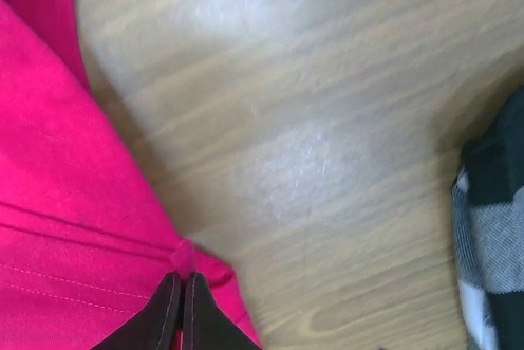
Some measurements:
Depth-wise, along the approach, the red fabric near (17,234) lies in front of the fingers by 1.3 inches.
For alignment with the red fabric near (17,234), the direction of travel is left.
